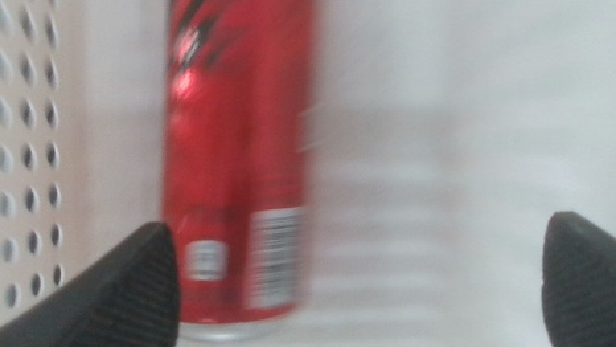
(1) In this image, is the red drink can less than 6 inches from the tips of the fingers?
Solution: Yes.
